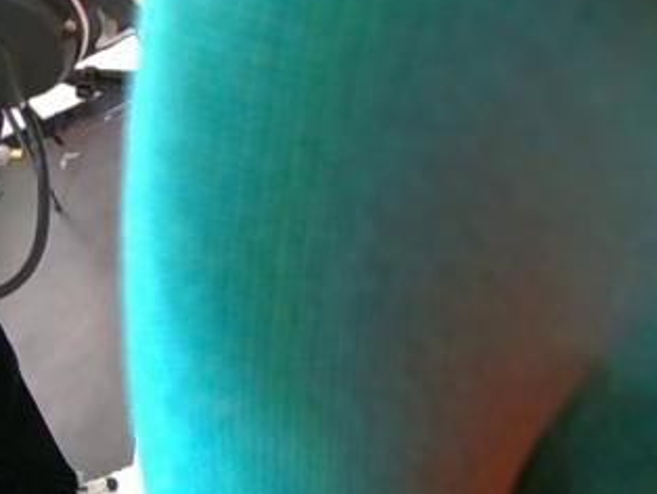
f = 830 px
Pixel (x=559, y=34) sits 2.0 inches from the camera.
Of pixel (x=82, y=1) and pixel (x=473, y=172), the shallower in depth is pixel (x=473, y=172).
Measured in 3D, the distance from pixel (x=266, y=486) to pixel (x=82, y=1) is 10.5 inches.
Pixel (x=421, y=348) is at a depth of 2.1 inches.
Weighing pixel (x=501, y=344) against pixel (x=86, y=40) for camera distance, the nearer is pixel (x=501, y=344).
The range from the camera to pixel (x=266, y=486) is 2.0 inches.
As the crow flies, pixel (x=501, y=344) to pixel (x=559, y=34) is 0.8 inches.
